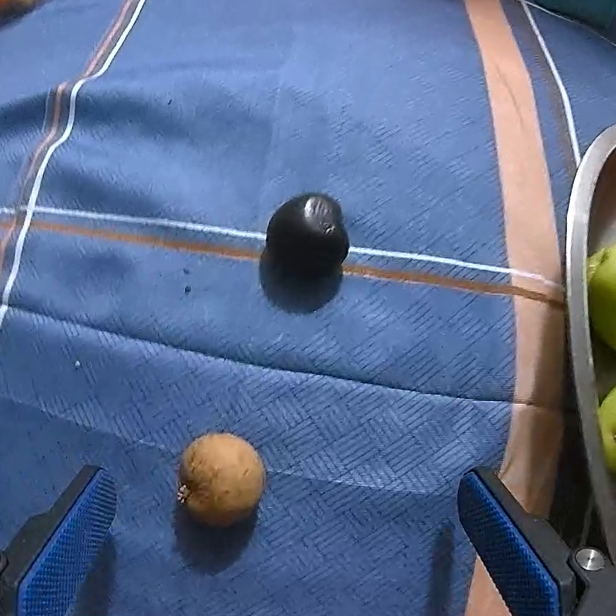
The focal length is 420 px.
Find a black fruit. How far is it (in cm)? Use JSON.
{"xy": [306, 232], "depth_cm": 12.7}
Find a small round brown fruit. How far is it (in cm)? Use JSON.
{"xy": [222, 476], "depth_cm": 10.7}
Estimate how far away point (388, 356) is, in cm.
13.3
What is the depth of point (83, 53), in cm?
17.6
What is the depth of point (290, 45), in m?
0.163
